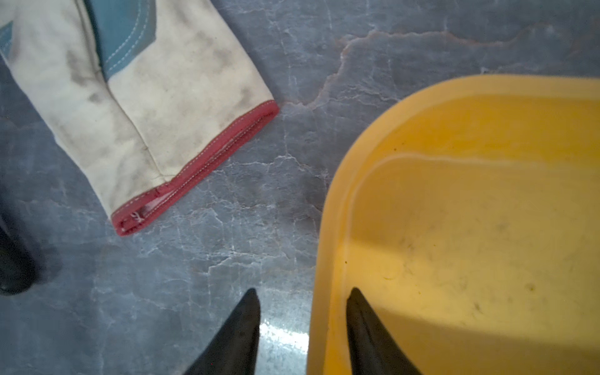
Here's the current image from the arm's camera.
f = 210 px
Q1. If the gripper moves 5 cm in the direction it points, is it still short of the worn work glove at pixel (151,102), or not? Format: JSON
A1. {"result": true}

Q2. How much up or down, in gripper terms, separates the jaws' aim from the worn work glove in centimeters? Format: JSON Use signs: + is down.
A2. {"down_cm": -7.2}

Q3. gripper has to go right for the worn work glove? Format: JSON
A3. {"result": false}

